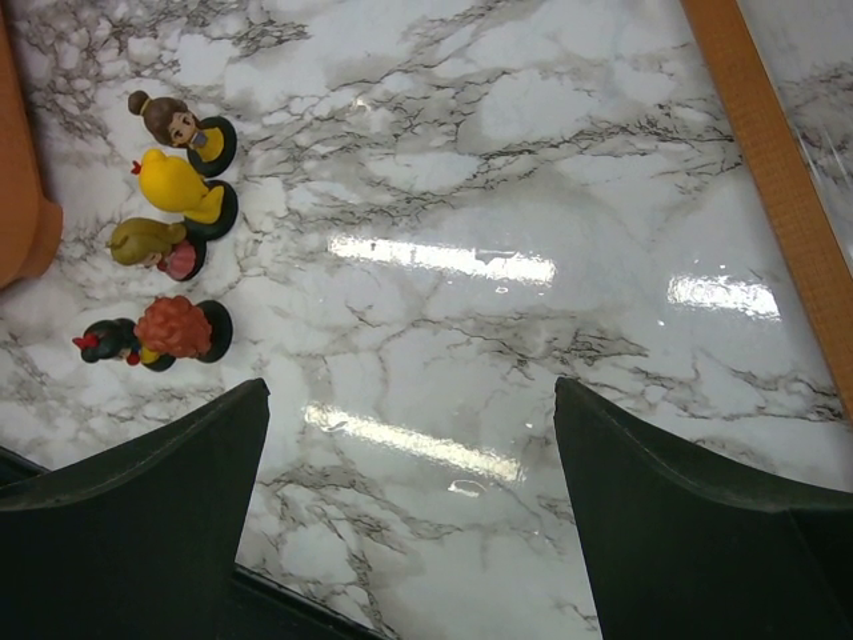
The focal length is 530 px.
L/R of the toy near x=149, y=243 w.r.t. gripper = Left.
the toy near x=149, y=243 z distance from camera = 0.354 meters.
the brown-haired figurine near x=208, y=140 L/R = Left.
